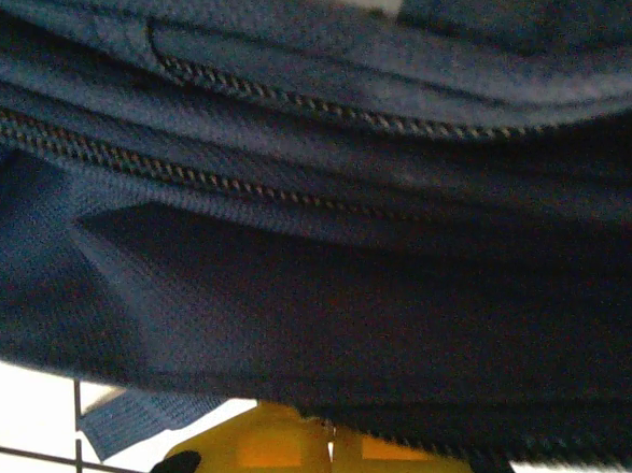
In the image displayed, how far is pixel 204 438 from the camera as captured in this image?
0.066 metres

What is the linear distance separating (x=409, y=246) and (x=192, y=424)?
0.148 meters

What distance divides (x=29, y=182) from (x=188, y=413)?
0.401ft

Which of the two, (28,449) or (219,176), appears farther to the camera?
(28,449)

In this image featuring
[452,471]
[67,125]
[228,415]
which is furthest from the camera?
[228,415]

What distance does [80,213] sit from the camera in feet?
0.374

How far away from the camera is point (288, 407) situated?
0.077 m

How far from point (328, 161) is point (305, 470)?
0.213 feet

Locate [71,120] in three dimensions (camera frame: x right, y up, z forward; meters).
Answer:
(-0.058, 0.027, 0.101)

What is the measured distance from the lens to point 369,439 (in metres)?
0.068

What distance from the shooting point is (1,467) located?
0.225m

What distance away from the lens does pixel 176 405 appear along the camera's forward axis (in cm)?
19.2

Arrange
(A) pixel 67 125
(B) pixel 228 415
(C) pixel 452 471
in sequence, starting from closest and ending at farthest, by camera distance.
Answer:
(C) pixel 452 471, (A) pixel 67 125, (B) pixel 228 415

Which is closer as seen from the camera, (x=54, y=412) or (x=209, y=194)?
(x=209, y=194)

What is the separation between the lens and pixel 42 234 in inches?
4.61

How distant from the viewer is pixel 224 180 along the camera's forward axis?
0.102m

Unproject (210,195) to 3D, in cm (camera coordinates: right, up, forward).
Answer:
(-2.5, 1.0, 10.3)

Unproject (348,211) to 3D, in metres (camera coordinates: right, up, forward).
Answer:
(0.008, 0.006, 0.104)

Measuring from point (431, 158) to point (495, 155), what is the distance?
0.60 inches

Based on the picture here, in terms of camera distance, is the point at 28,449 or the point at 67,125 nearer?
the point at 67,125

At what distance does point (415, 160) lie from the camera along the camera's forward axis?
0.098 metres
